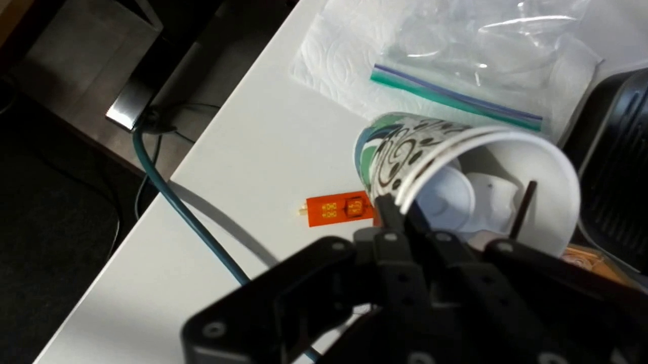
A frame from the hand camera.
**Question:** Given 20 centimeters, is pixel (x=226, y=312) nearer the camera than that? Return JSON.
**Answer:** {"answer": true}

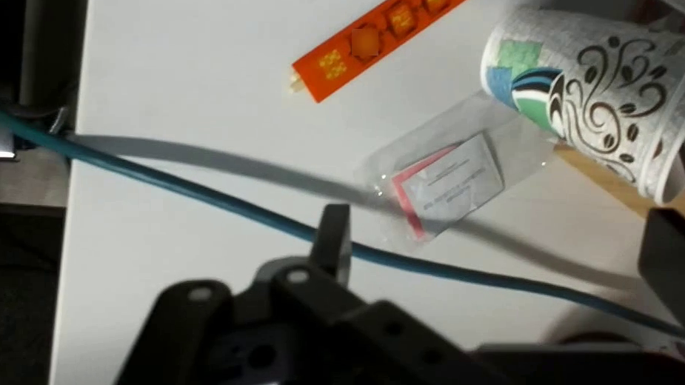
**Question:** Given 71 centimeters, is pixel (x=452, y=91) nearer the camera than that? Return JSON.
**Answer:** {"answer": true}

